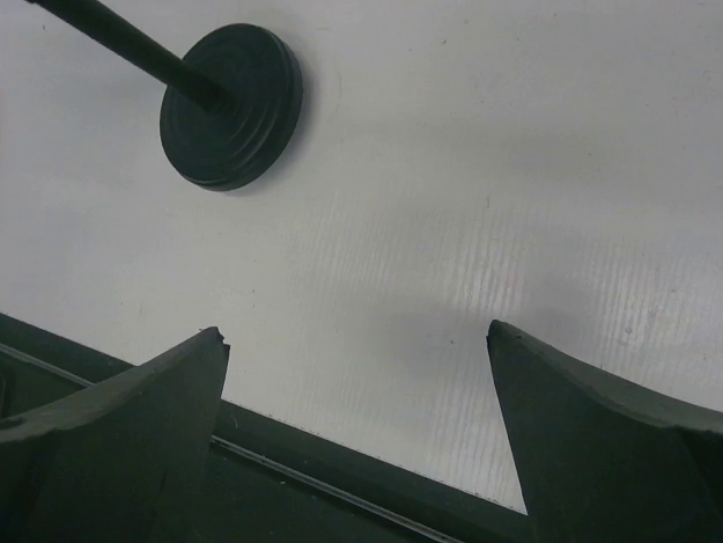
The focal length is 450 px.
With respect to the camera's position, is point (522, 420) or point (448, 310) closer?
point (522, 420)

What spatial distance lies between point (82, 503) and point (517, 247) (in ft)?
0.76

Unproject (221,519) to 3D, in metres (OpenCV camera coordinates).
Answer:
(-0.100, 0.177, 0.316)

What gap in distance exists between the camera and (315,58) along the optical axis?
30.9cm

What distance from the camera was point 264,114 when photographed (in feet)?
0.94

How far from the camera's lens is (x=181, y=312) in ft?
1.12

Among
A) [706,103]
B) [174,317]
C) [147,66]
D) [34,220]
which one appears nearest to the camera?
[706,103]

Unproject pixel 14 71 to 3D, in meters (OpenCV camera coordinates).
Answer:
(-0.334, -0.193, 0.434)

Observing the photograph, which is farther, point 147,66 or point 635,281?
point 147,66

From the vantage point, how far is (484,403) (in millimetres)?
256

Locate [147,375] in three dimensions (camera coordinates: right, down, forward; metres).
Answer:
(-0.047, 0.023, 0.099)

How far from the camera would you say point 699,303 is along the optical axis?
21.9 centimetres

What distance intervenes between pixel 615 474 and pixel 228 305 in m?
0.29

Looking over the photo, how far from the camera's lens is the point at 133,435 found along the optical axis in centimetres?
8.7

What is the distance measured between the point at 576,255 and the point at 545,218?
0.03 meters

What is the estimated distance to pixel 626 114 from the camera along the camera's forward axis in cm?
23.6

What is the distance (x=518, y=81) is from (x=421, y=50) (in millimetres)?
64

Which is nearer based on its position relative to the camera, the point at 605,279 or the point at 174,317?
the point at 605,279

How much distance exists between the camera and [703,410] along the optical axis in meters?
0.08

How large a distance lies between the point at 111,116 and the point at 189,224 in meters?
0.13

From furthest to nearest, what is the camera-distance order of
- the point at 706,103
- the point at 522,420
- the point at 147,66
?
the point at 147,66 > the point at 706,103 > the point at 522,420

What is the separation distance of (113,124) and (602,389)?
0.41 metres

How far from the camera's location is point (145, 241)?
360 millimetres
